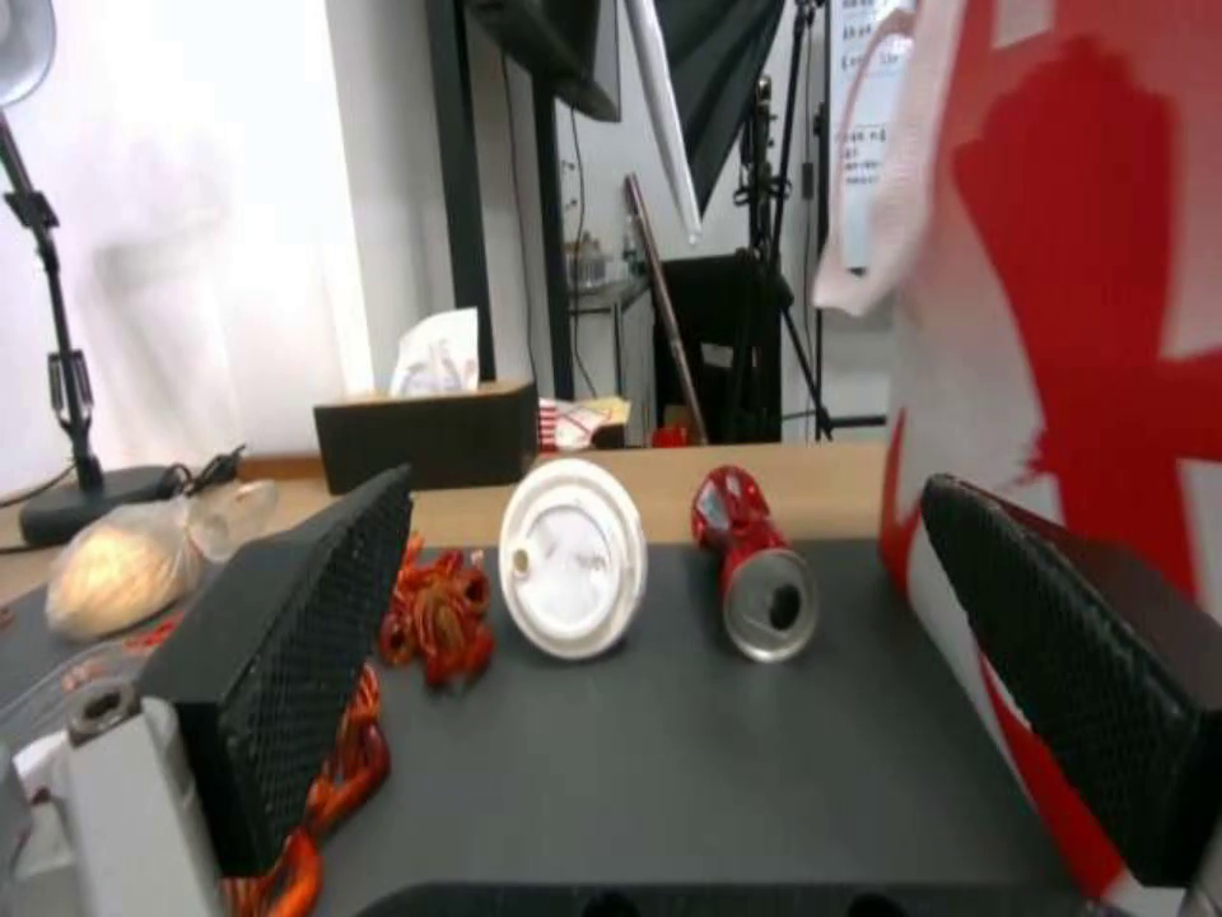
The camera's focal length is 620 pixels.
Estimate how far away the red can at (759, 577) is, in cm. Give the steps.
Physical size ≈ 12.5 cm
Endpoints: (721, 468), (788, 658)
Size in pixels = sqrt((788 - 721)^2 + (658 - 468)^2) = 201 px
Distance = focal length * physical size / size in pixels = 620 * 12.5 / 201 = 38.6 cm
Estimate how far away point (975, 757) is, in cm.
27.6
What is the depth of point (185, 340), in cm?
80.8
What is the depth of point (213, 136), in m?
0.736
